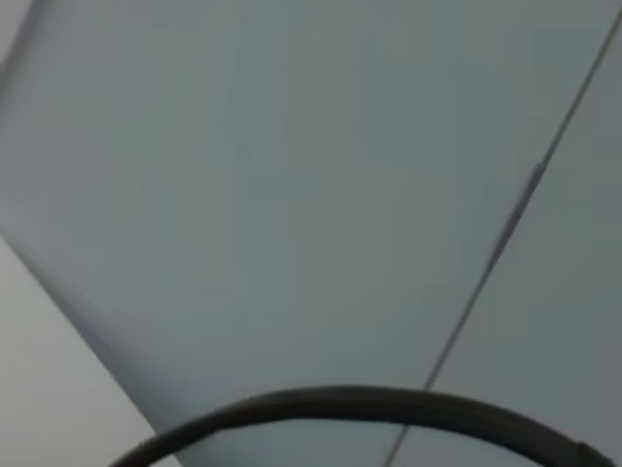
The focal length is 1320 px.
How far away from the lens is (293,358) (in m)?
0.596

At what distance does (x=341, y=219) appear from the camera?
0.590 metres

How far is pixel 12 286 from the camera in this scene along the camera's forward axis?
2.365ft

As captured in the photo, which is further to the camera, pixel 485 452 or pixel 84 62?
pixel 84 62

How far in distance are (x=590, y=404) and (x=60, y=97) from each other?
410mm

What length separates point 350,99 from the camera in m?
0.601

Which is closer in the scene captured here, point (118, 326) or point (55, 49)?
point (118, 326)

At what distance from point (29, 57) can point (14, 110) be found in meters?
0.033

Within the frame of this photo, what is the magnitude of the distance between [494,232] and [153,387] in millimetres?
216

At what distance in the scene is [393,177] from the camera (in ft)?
1.875

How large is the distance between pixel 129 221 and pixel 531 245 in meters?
0.264

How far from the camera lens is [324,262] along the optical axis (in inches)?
23.36

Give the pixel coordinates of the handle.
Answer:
(345, 415)

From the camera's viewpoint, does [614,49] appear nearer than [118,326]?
Yes

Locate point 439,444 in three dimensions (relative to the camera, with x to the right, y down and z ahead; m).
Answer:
(0.051, 0.083, 0.526)

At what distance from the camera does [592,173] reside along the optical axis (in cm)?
49.3

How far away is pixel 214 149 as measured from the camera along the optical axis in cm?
66.2

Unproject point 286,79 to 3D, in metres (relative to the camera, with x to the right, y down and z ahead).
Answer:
(-0.012, -0.074, 0.634)
